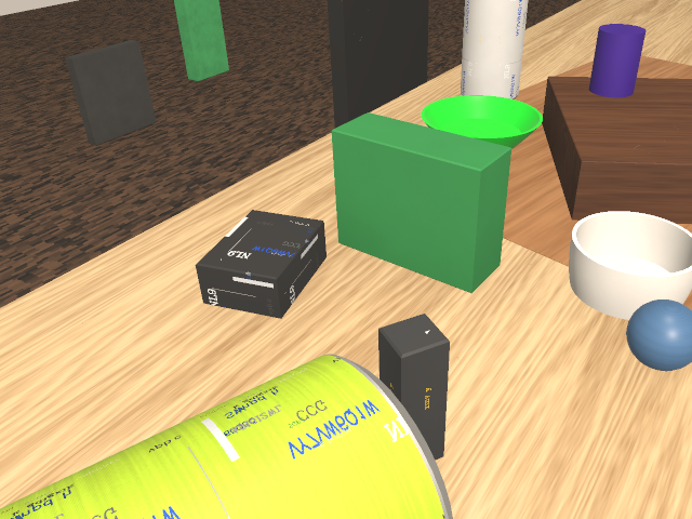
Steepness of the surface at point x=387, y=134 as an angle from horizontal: 0°
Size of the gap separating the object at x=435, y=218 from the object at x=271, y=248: 0.6 in
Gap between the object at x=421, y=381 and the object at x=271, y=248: 3.7 in
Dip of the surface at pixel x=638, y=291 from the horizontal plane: 87°
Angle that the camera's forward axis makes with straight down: 57°
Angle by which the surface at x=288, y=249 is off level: 0°
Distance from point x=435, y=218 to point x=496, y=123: 8.9 in
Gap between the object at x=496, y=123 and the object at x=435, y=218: 4.2 in
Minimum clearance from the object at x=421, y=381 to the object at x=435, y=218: 3.7 in
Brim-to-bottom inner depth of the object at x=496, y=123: 0.6 in
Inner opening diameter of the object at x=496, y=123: 3.5 in
